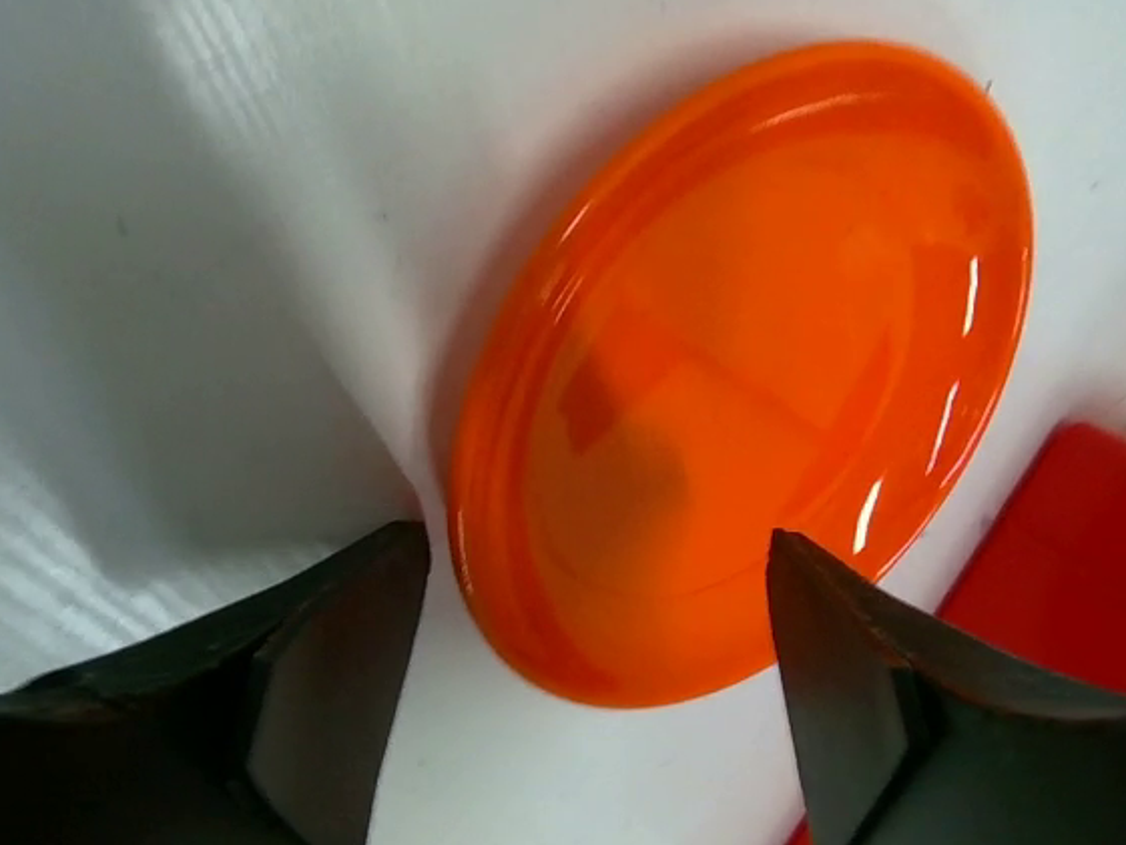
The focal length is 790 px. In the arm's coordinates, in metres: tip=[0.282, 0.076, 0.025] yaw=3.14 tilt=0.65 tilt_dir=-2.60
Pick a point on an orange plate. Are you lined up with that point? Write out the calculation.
Orange plate: pixel (761, 332)
Where the gripper would land if lowered vertically: (560, 514)
Offset right in the picture ≈ 0.049 m
Offset up in the picture ≈ 0.027 m
Picture right, in the arm's axes = (cos(yaw), sin(yaw)) = (cos(3.14), sin(3.14)) = (-1.000, 0.002)
Picture up, in the arm's axes = (-sin(yaw), cos(yaw)) = (-0.002, -1.000)
Move = offset right * picture right + offset up * picture up = 0.049 * (-1.000, 0.002) + 0.027 * (-0.002, -1.000) = (-0.049, -0.027) m
Goal = tip + move = (0.282, 0.076) + (-0.049, -0.027) = (0.233, 0.049) m
Distance to move = sqrt((-0.049)^2 + (-0.027)^2) = 0.056 m
Lined up (within 0.02 m)? 0.056 >= 0.02, so no
